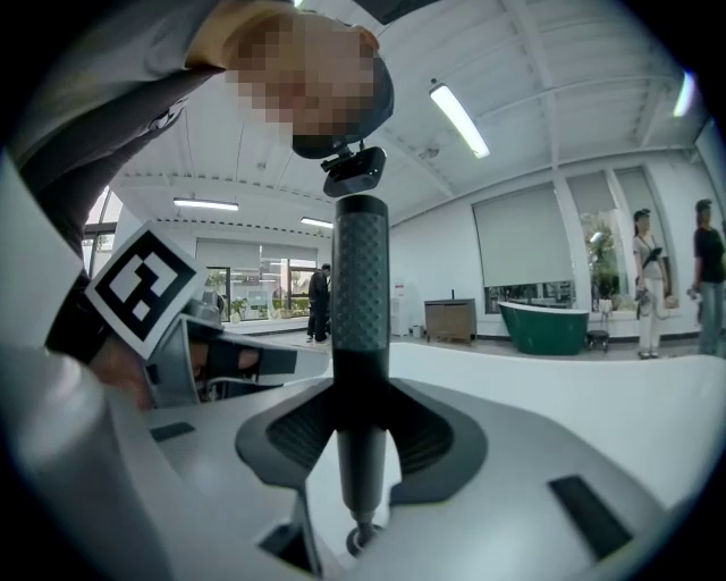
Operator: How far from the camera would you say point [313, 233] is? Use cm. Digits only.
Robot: 483.7
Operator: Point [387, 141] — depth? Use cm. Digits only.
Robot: 163.2
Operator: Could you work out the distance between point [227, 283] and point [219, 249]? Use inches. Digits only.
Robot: 36.1
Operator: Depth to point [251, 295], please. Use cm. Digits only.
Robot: 412.7
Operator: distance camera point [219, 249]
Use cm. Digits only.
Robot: 356.8
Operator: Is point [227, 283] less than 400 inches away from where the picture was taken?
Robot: Yes.
